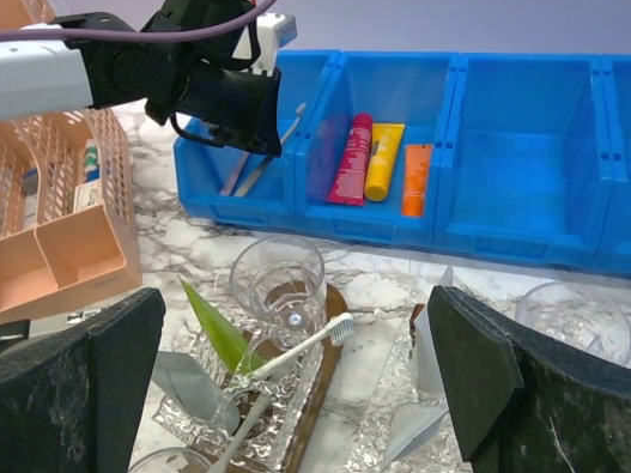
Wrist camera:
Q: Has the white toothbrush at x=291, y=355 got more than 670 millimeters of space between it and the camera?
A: nope
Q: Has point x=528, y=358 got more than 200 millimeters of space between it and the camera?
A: nope
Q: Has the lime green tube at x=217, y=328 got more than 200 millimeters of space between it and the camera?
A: yep
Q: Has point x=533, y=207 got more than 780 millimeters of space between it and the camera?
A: nope
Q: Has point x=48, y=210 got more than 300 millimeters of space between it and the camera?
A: yep
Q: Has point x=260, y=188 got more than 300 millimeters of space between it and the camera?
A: yep
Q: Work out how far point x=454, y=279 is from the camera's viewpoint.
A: approx. 505 millimeters
